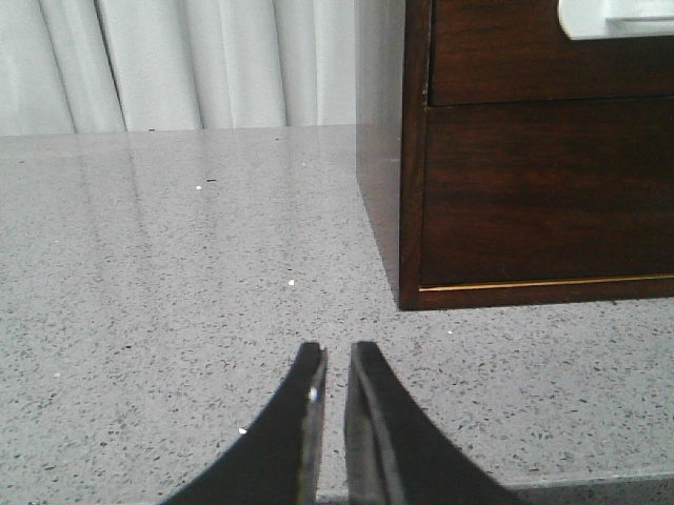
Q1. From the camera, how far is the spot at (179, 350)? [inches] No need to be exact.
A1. Approx. 11 inches.

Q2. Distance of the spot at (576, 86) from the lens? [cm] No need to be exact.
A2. Approx. 25 centimetres.

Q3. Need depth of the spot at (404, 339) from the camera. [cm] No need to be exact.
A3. Approx. 27 centimetres.

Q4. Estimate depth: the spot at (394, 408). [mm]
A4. Approx. 84 millimetres.

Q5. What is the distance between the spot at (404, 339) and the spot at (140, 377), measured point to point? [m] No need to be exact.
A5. Approx. 0.13 metres.

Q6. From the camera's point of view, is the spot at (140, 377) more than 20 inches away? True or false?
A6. False.

